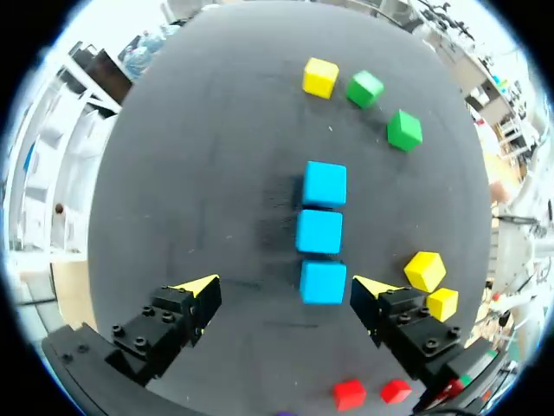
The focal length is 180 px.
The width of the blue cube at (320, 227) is 33 mm.
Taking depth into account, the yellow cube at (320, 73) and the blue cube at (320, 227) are 155 mm apart.
